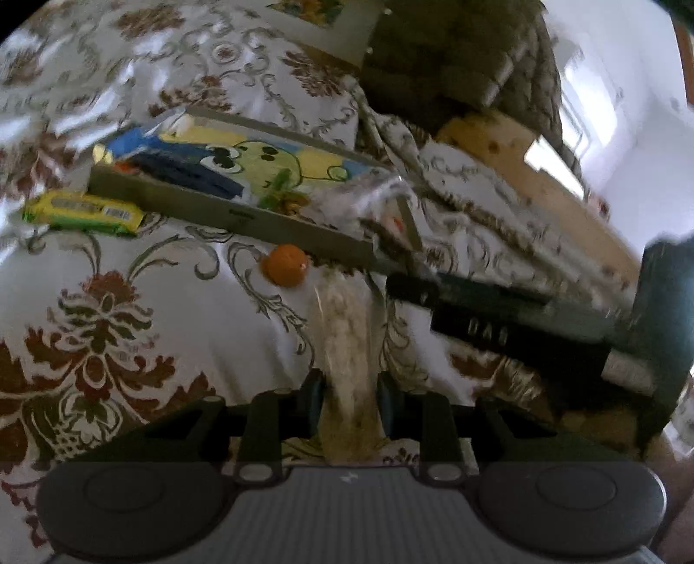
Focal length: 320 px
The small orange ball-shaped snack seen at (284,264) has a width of 3.8 cm.
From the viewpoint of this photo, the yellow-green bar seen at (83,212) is 18.4 cm away.
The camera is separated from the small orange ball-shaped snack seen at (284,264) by 25.6 cm.
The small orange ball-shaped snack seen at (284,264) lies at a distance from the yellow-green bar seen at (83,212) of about 18.2 cm.
